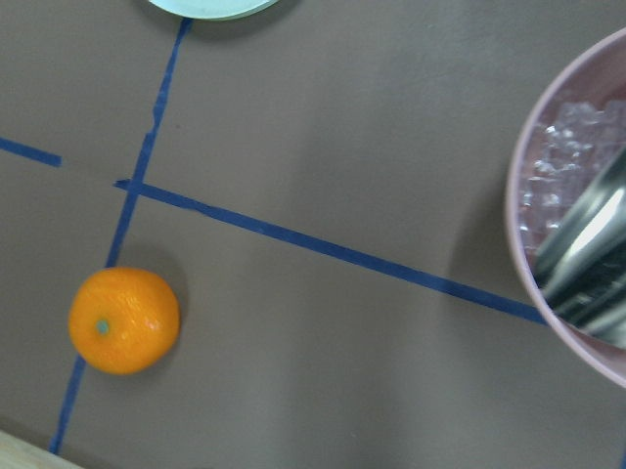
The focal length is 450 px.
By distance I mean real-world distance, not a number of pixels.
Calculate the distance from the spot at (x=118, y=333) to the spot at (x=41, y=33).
about 27.7 centimetres
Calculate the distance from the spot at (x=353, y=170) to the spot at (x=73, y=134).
about 24.0 centimetres
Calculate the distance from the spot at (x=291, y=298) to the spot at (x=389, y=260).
about 7.9 centimetres
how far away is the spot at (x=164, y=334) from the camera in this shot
about 32.4 centimetres
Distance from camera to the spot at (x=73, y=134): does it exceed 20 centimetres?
yes
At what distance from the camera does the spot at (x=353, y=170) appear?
about 34.1 centimetres
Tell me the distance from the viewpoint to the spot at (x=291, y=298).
about 34.5 centimetres
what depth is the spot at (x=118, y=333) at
about 31.1 centimetres
